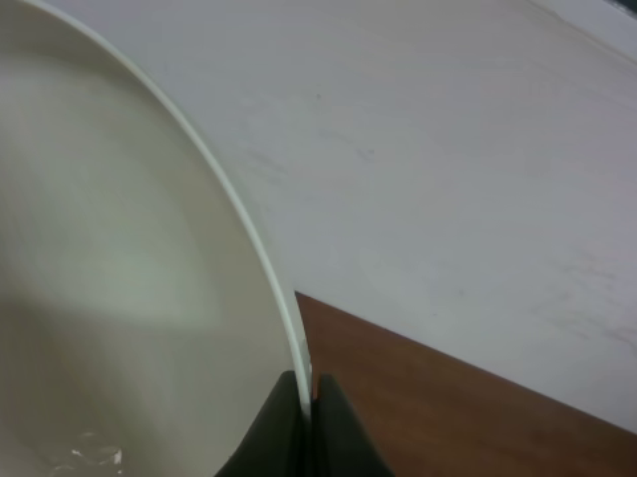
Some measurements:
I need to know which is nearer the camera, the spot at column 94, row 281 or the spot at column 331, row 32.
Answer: The spot at column 94, row 281.
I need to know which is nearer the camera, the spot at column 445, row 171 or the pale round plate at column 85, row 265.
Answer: The pale round plate at column 85, row 265.
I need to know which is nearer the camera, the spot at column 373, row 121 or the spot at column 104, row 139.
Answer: The spot at column 104, row 139.
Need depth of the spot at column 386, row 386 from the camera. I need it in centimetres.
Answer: Approx. 48.4 cm.
